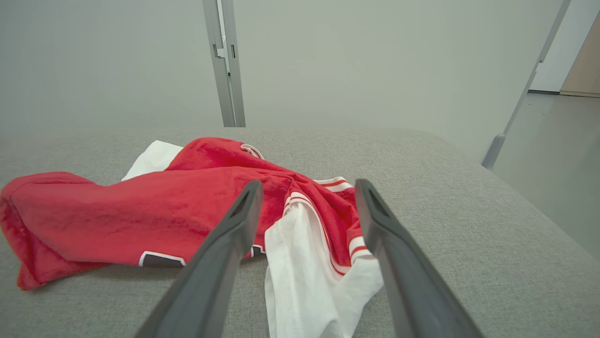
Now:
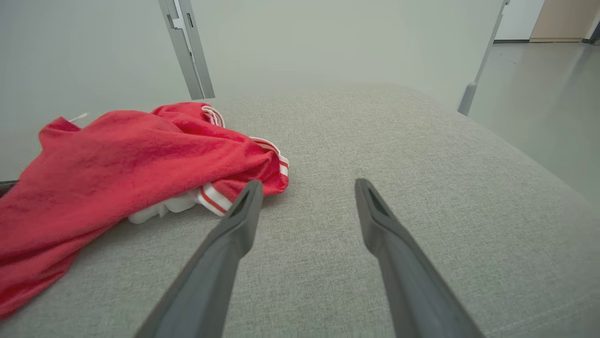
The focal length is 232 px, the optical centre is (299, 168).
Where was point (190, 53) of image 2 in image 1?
[228, 80]
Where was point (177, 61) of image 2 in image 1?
[215, 86]
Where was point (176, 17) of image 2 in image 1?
[221, 47]
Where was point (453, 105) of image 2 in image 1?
[479, 158]
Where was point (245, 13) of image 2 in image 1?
[284, 51]
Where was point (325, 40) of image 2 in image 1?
[356, 81]
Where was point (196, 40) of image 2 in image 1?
[236, 69]
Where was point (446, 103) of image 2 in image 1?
[472, 151]
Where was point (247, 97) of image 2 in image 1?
[278, 132]
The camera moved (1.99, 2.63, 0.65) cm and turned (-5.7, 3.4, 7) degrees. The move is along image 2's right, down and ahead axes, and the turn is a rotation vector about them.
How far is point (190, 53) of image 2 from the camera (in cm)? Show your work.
Same point in image 1: (228, 80)
Lens distortion: small
Without the rotation = (228, 80) rotated by (5.7, -3.4, -7) degrees = (197, 61)
Disparity in y = 61 − 53 = 8 px, too small to triangulate
Depth by eye ≈ 67.9 cm
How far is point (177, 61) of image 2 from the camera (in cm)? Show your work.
Same point in image 1: (215, 86)
Lens distortion: small
Without the rotation = (215, 86) rotated by (5.7, -3.4, -7) degrees = (184, 69)
Disparity in y = 69 − 61 = 8 px, too small to triangulate
Depth by eye ≈ 68.5 cm
